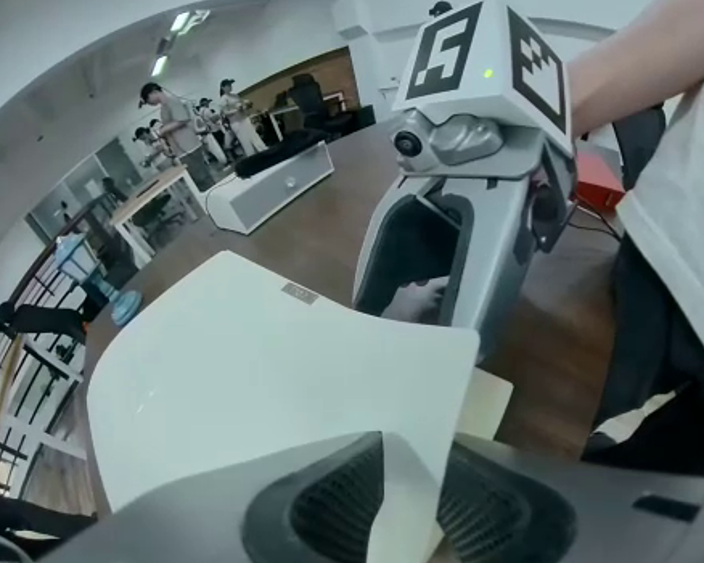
**Question:** Is the distance from the camera to the spot at pixel (232, 254) greater than the distance to the spot at pixel (269, 123)?
**Answer:** No.

**Question:** What's the as-the-crow-flies distance from the spot at pixel (375, 420) to the spot at pixel (269, 123) in cm? Use a full sentence.
**Answer:** The segment joining the spot at pixel (375, 420) and the spot at pixel (269, 123) has a length of 477.4 centimetres.

**Question:** Please give distance of the spot at pixel (299, 311) from the spot at pixel (537, 118). I need it in cm. Use a full sentence.
**Answer:** The segment joining the spot at pixel (299, 311) and the spot at pixel (537, 118) has a length of 18.2 centimetres.

**Question:** Check: the spot at pixel (537, 118) nearer than 17 centimetres to camera?
**Answer:** Yes.

**Question:** Could you tell me how far apart the spot at pixel (232, 254) and the spot at pixel (251, 195) really are in cm? Use a full sentence.
**Answer:** Between the spot at pixel (232, 254) and the spot at pixel (251, 195), the distance is 19.3 centimetres.

**Question:** Between the spot at pixel (364, 137) and the spot at pixel (251, 195), which is nearer the lens? Use a full sentence.
**Answer:** Measured from the camera, the closer of the spot at pixel (251, 195) and the spot at pixel (364, 137) is the spot at pixel (251, 195).

**Question:** Of the spot at pixel (375, 420) and the spot at pixel (299, 311), which one is farther from the camera? Use a full sentence.
**Answer:** Between the spot at pixel (299, 311) and the spot at pixel (375, 420), the greater distance from the camera belongs to the spot at pixel (299, 311).

